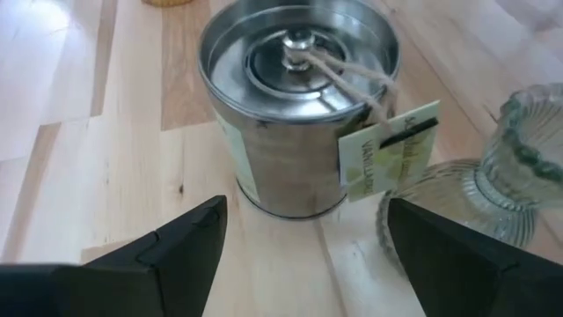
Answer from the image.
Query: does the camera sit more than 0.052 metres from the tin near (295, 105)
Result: Yes
